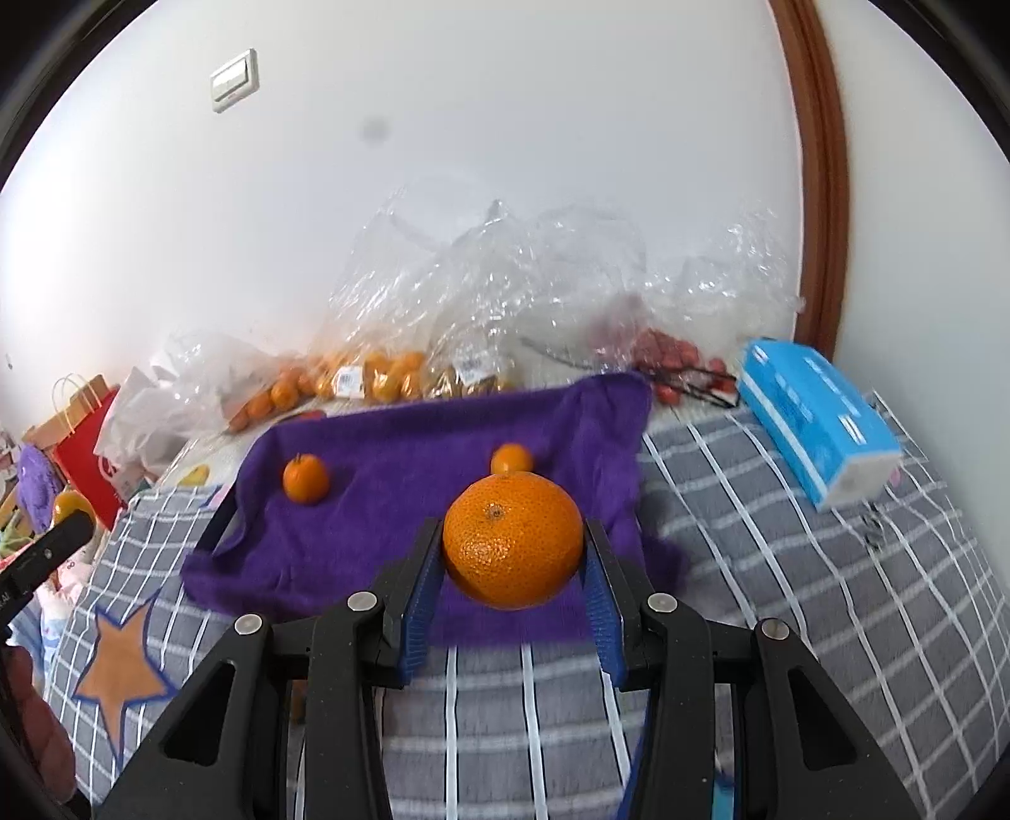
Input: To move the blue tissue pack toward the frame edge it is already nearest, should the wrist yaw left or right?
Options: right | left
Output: left
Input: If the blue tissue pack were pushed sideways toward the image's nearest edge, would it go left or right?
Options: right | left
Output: right
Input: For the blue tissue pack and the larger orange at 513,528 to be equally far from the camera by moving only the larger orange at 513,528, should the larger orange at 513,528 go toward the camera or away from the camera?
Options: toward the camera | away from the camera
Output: away from the camera
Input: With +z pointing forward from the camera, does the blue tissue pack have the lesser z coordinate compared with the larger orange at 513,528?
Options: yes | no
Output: no
